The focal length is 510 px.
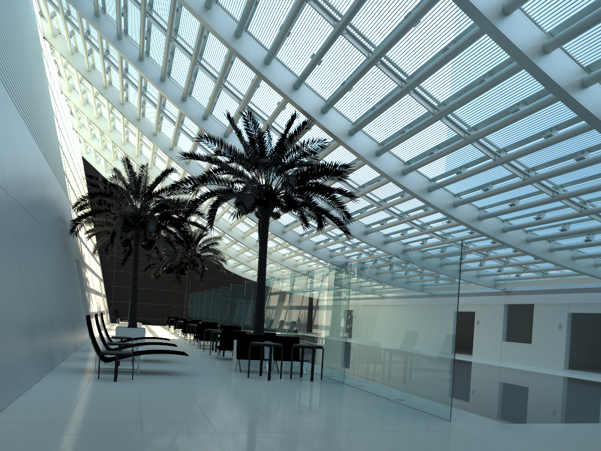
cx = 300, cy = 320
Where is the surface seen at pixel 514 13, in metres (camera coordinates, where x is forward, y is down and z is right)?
(8.37, -5.03, 3.50)

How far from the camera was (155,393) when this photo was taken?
8.32 meters

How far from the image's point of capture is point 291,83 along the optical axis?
13589mm

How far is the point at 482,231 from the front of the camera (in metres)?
15.6

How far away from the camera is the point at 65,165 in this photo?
887 inches

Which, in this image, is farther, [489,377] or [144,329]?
[144,329]

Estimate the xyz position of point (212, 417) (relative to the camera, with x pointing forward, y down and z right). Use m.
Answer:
(6.66, 1.26, -1.14)

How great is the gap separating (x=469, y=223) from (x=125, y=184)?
36.6 ft

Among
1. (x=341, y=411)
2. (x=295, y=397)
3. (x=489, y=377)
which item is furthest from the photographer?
(x=489, y=377)

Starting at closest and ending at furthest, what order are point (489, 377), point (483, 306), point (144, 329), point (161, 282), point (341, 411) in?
point (341, 411) → point (489, 377) → point (144, 329) → point (483, 306) → point (161, 282)

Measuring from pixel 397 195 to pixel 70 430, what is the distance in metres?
14.1

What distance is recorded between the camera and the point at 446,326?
302 inches

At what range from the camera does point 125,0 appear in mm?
16166

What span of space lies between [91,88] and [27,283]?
1965 centimetres

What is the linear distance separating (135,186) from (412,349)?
42.1 ft

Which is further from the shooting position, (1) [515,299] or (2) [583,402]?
(1) [515,299]

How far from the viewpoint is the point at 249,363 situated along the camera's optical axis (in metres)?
11.1

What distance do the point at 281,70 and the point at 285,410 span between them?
9.90 metres

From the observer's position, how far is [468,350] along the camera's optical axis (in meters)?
32.8

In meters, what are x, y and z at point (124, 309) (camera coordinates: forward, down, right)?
(41.65, -0.90, -14.36)

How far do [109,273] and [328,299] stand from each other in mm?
34320

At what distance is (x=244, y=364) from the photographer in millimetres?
13386

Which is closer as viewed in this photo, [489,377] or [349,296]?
[349,296]
